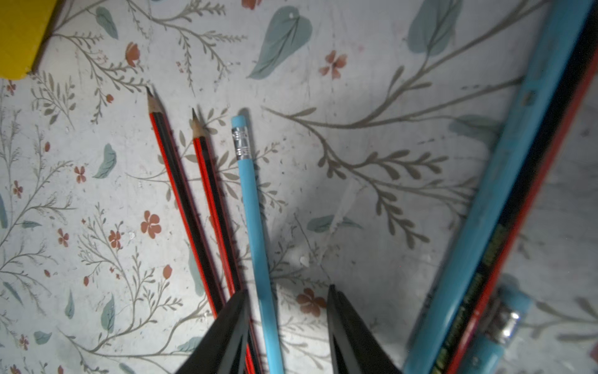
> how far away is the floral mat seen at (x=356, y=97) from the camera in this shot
about 8.6 centimetres
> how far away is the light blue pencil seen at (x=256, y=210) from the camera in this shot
about 10.3 centimetres
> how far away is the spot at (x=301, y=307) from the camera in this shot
about 10.4 centimetres
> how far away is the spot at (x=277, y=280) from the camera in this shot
about 10.7 centimetres
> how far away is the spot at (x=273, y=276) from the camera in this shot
about 10.7 centimetres
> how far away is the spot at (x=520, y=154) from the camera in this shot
about 6.8 centimetres
